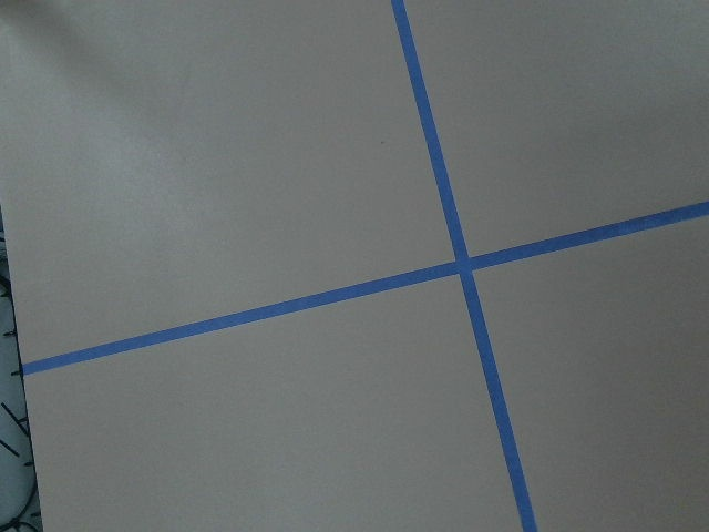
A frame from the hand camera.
What depth does the camera see point (399,446) at? Answer in inches. Round it. -> 15 inches
Distance between point (399,446) and point (651,351) please
Answer in inches. Round it. -> 8 inches
More than 6 inches between the camera and point (651,351)? (yes/no) -> yes
how far between point (324,26) and point (357,186)
Answer in inches. Round it. -> 6 inches
